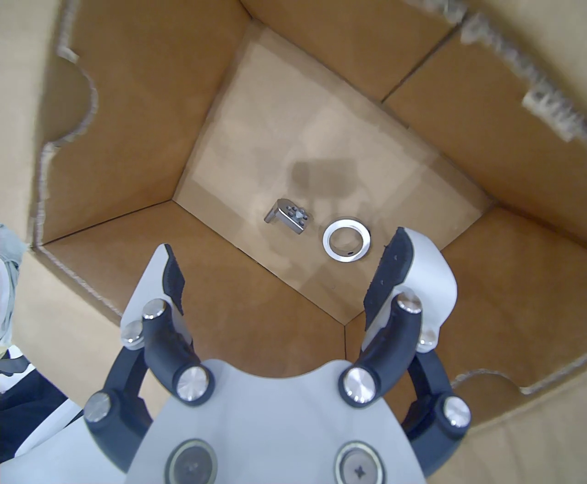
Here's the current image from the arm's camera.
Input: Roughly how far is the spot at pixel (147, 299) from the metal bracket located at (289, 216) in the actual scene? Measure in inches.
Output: approx. 6.5 inches
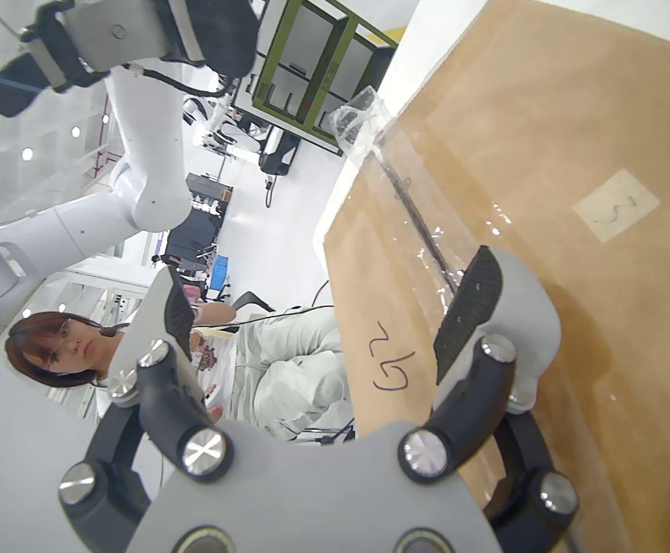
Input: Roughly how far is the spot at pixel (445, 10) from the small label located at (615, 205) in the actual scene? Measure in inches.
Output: approx. 22.5 inches
